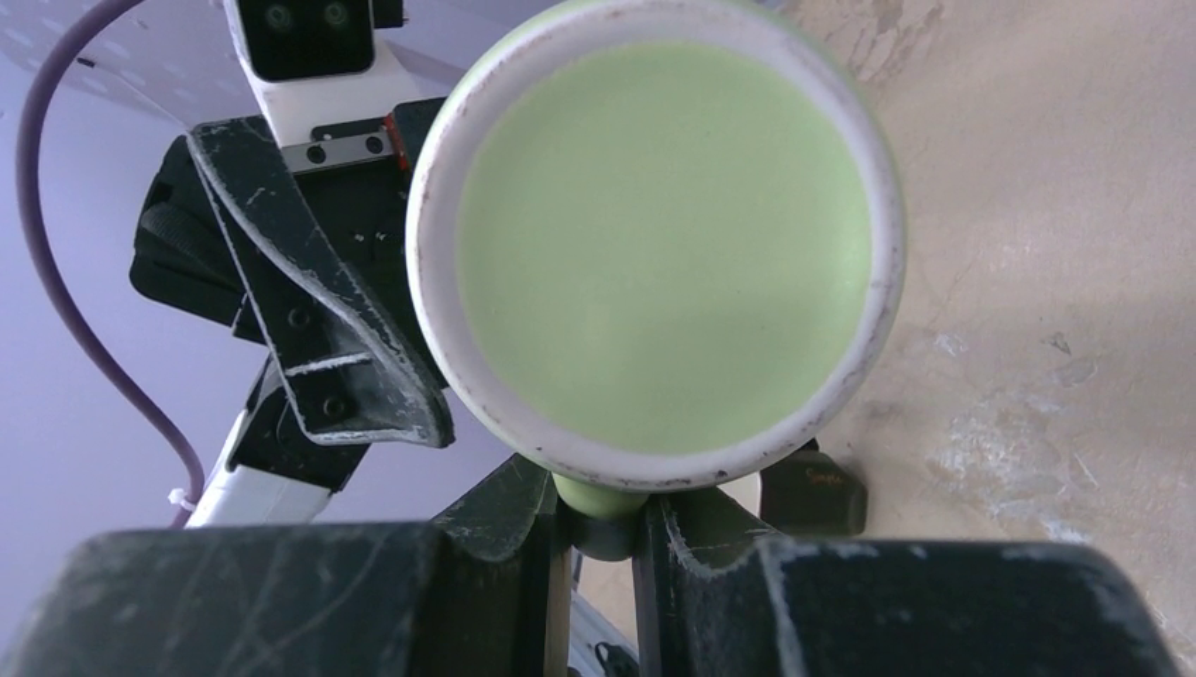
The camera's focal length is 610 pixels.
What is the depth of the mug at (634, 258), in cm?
6.8
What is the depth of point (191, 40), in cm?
52.6
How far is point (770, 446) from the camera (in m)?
0.07
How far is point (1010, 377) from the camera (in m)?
0.36
